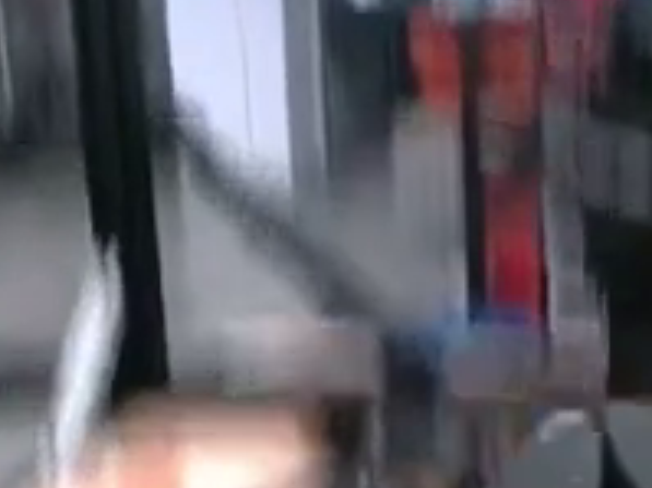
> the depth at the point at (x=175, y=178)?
78.9 cm.
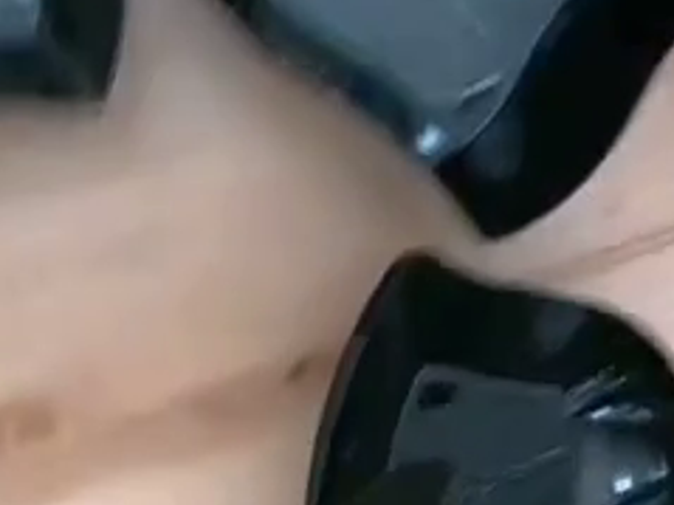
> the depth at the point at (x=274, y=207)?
19.8 cm.
